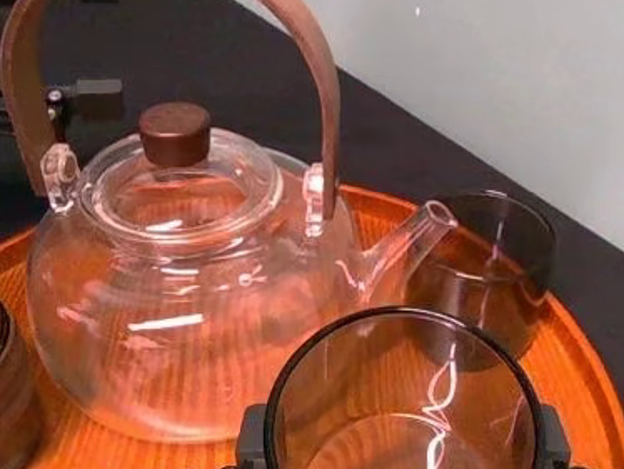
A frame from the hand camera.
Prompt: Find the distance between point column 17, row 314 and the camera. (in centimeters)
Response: Roughly 33.5 centimeters from the viewpoint.

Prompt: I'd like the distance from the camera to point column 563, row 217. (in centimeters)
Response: 41.5 centimeters.

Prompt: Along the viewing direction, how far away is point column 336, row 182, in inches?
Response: 10.0 inches from the camera.

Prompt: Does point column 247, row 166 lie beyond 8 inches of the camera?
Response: yep

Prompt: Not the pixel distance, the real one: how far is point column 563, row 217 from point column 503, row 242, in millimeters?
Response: approx 116 millimeters

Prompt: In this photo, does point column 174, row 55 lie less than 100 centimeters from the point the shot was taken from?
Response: yep

